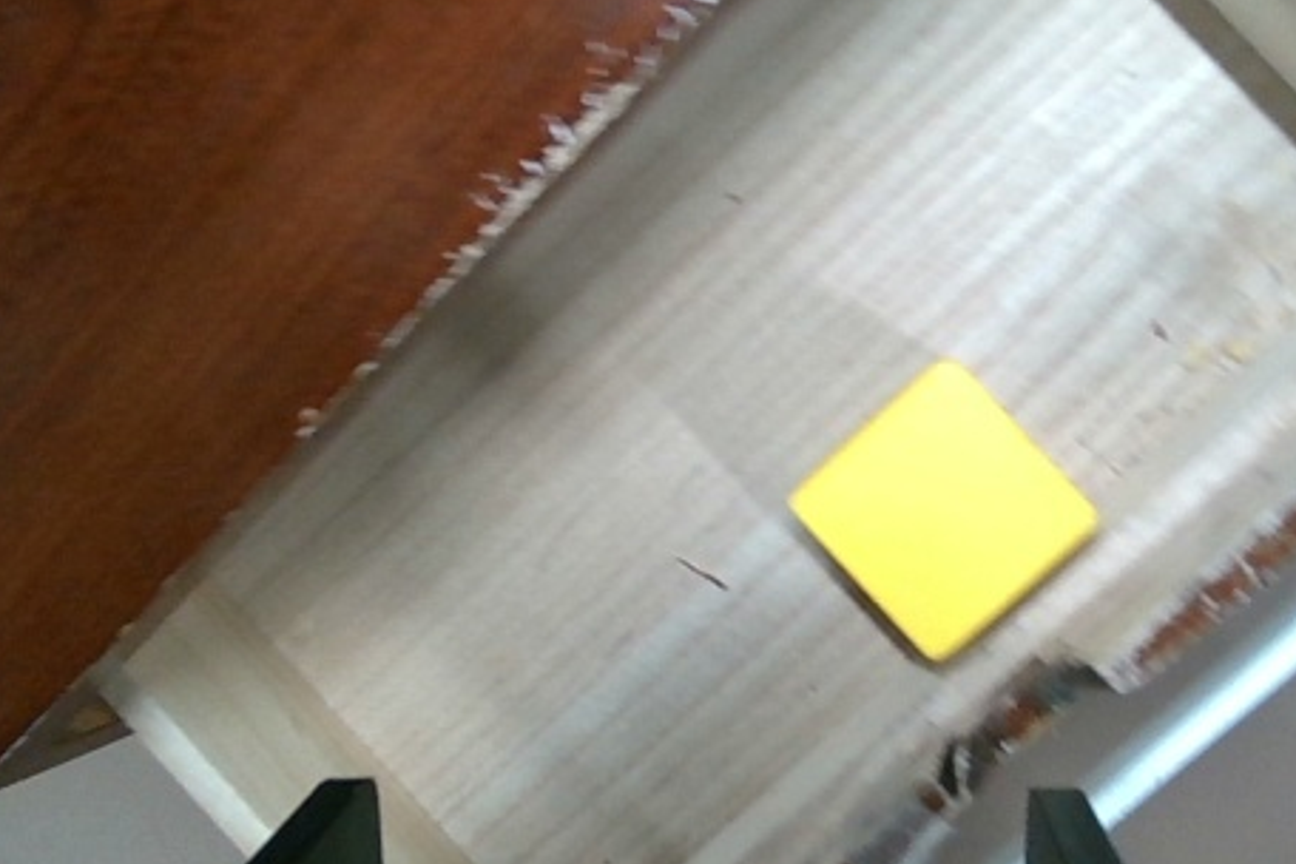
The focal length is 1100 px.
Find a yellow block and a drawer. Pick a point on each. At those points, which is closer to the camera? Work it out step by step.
Yellow block: at (939, 507), depth: about 24.3 cm
Drawer: at (1067, 112), depth: about 28.3 cm
Compare the depths: 24.3 < 28.3
Closer to the camera: yellow block
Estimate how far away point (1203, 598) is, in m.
0.219
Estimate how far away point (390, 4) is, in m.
0.213
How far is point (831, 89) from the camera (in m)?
0.289
